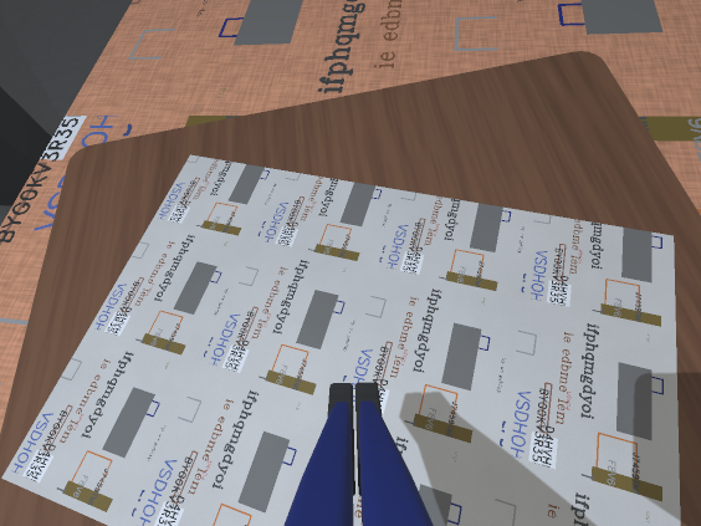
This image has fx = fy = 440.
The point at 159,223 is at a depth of 28.0 centimetres.
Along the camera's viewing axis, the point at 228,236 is 26.8 centimetres out.
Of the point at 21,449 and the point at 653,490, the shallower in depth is the point at 653,490.
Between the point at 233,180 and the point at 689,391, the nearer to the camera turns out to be the point at 689,391.
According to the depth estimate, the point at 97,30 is 190.8 centimetres from the camera.
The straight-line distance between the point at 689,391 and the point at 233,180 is 26.9 centimetres.
